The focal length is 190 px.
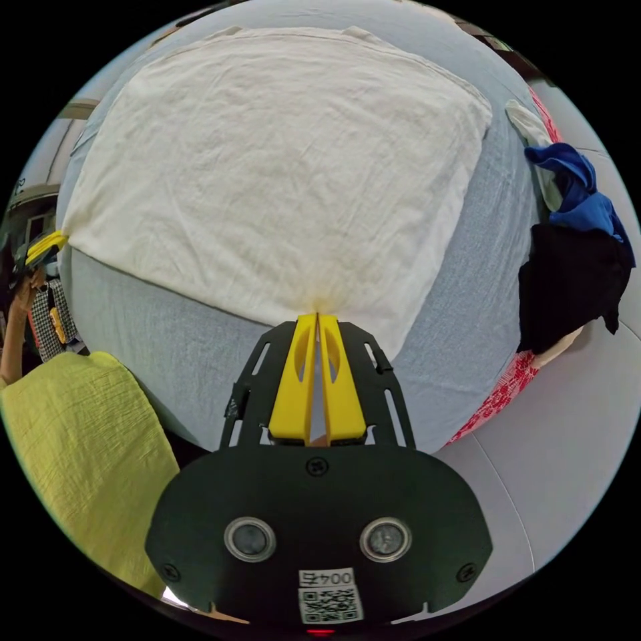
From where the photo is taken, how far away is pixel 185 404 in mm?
352

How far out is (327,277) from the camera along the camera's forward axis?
0.236m

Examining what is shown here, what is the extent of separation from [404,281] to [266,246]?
18.9 cm

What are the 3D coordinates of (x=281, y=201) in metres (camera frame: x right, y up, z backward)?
(-0.045, 0.151, -0.199)

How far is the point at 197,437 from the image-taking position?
406mm

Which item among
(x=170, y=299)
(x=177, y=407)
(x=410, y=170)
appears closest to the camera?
(x=410, y=170)

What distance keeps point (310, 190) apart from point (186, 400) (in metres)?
0.467

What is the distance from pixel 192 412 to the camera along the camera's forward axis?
36.0 cm

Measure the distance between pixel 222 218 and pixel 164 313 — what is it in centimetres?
19.6

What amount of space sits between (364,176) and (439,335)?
0.913 feet

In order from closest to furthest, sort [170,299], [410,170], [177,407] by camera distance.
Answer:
[410,170] < [170,299] < [177,407]

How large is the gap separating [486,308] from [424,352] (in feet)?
0.523

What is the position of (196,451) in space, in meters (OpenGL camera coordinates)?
(-0.378, -0.390, -0.431)

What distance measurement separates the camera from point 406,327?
0.261 m

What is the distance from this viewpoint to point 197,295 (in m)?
0.239

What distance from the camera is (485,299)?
267 mm

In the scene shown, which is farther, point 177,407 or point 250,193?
point 177,407

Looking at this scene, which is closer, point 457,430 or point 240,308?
point 240,308

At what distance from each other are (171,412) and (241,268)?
1.423 ft

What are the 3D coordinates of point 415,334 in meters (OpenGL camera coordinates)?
(0.164, -0.016, -0.290)

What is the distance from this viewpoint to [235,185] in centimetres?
18.8

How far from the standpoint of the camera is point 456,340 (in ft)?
0.984

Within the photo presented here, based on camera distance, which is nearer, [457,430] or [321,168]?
[321,168]
